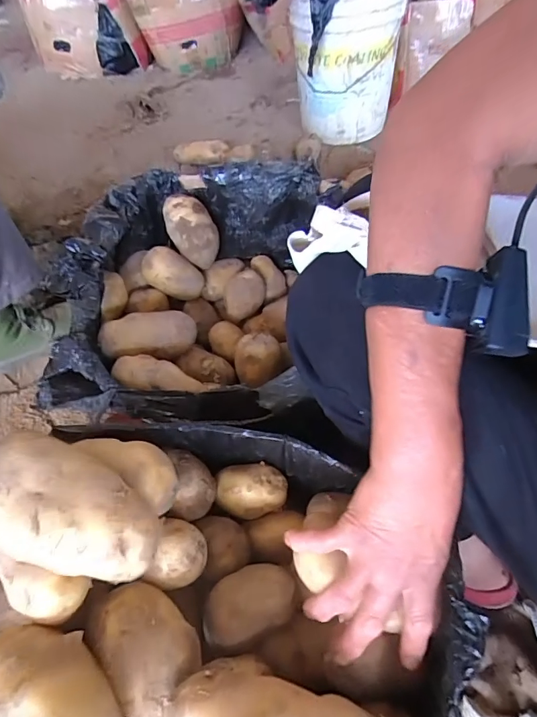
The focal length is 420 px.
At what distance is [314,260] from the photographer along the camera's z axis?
1.346 feet

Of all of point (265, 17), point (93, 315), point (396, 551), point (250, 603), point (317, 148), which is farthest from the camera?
point (265, 17)

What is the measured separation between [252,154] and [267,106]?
1.275ft

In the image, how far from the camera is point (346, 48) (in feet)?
3.664

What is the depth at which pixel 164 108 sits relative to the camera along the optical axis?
1603 mm

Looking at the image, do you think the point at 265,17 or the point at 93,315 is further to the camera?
the point at 265,17

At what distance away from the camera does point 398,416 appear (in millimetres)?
283

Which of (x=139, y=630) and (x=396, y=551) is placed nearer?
(x=396, y=551)

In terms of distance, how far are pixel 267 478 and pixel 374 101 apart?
3.960ft

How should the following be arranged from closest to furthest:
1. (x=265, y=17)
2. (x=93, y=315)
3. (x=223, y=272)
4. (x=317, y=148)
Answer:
1. (x=93, y=315)
2. (x=223, y=272)
3. (x=317, y=148)
4. (x=265, y=17)

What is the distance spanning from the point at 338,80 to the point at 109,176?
740 mm

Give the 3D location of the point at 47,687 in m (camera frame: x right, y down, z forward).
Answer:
(-0.156, 0.233, 0.299)

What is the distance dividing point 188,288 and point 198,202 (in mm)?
146

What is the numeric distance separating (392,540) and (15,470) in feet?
0.973

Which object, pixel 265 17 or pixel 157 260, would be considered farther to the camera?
pixel 265 17

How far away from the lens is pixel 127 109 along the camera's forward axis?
1.555 metres

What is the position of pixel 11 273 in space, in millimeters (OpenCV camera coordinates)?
(-460, -152, 757)

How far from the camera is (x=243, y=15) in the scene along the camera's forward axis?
5.777 feet

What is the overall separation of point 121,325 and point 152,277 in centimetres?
15.0

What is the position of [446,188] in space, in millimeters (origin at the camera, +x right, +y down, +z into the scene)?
(101, -97, 243)

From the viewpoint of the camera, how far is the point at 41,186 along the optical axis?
131.5 centimetres

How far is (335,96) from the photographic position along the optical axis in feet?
3.936

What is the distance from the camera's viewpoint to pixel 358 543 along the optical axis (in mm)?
318
